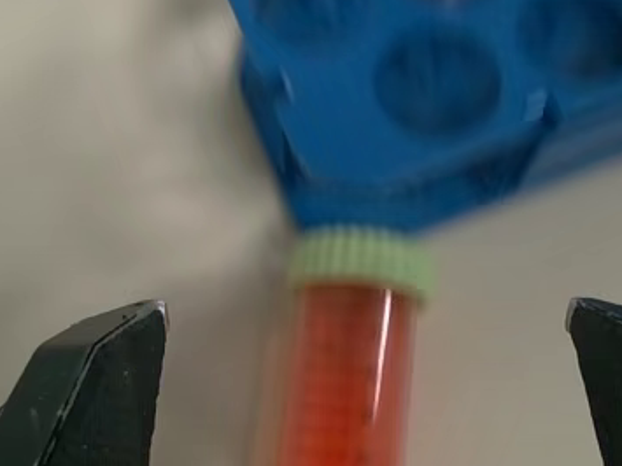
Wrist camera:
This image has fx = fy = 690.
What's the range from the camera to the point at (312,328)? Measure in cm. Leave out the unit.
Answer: 15.5
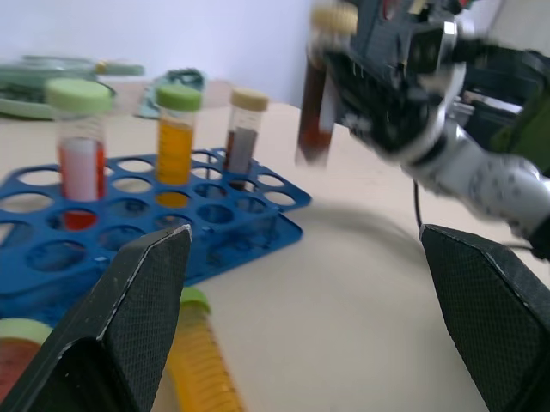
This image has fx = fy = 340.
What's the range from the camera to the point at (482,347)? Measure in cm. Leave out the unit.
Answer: 7.2
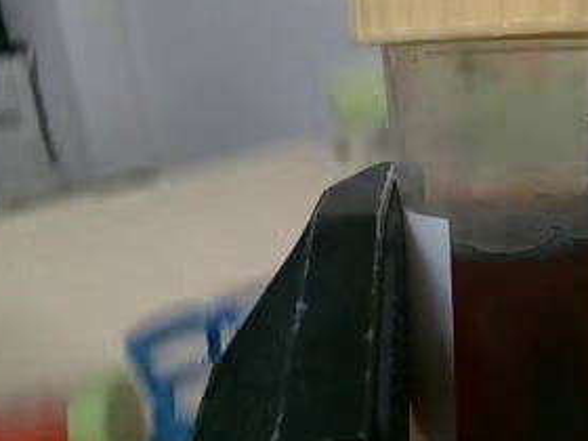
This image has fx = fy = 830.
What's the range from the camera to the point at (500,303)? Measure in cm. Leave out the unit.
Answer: 7.7
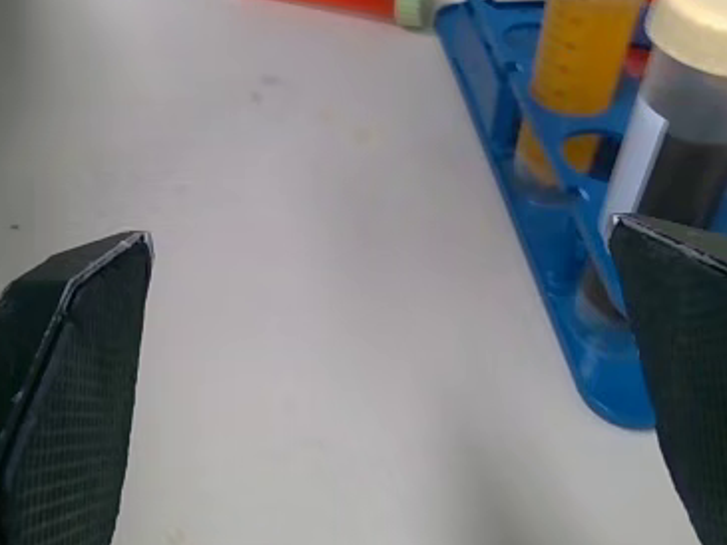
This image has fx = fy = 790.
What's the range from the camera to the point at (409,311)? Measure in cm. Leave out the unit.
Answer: 26.2
